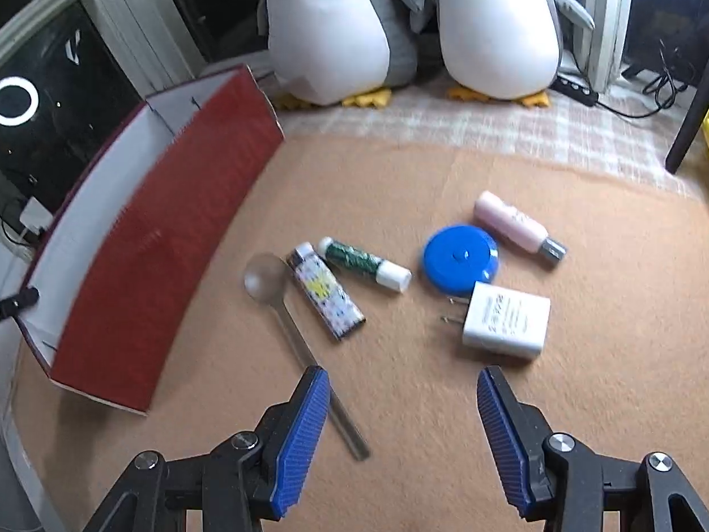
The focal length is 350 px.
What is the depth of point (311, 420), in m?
0.097
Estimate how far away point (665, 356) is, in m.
0.182
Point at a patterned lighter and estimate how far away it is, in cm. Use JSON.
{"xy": [325, 298], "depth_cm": 23.4}
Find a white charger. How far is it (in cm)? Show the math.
Position in the image: (505, 321)
Edge pixels: (466, 312), (546, 331)
Size in pixels = sqrt((546 - 466)^2 + (331 - 312)^2) = 82 px
Physical size ≈ 4.8 cm
Depth = focal length * physical size / size in pixels = 350 * 4.8 / 82 = 20.5 cm
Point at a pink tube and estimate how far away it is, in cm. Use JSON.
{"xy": [517, 229], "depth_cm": 22.7}
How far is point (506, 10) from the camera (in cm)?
22.8
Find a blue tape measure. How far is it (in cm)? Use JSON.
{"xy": [461, 260], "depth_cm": 22.6}
